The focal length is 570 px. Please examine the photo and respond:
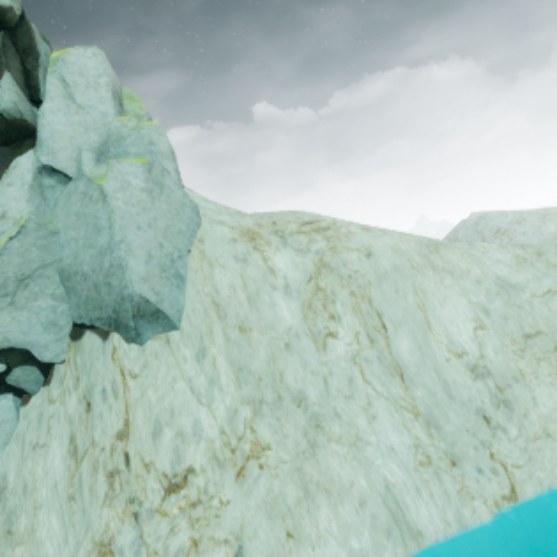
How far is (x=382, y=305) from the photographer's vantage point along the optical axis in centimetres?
2012

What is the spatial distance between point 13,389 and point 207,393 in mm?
7709

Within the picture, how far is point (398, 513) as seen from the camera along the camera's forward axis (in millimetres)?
16826

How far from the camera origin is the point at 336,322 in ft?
65.4

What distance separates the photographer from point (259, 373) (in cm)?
1957

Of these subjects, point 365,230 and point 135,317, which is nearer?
point 135,317

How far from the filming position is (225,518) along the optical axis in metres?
17.8

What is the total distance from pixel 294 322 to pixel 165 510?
6677 millimetres

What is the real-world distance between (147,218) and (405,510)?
40.2 ft

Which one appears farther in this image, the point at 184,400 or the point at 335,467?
the point at 184,400

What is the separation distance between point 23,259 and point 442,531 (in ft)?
51.1

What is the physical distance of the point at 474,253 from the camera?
868 inches

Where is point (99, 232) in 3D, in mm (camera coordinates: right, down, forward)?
(-5963, -1693, 19710)

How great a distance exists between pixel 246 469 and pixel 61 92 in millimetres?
14774

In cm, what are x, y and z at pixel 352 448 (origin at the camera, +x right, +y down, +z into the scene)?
(226, 483, 1770)

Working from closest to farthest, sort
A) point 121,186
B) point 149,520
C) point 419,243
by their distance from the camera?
1. point 149,520
2. point 121,186
3. point 419,243

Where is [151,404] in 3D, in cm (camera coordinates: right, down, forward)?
(-403, 385, 1980)

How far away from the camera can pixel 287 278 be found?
21.0 metres

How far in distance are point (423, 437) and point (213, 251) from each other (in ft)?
31.6

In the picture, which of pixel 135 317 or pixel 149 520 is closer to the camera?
pixel 149 520

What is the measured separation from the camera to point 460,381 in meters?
19.1

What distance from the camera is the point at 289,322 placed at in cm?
2014

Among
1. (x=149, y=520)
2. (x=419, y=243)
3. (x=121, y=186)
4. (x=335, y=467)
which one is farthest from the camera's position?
(x=419, y=243)
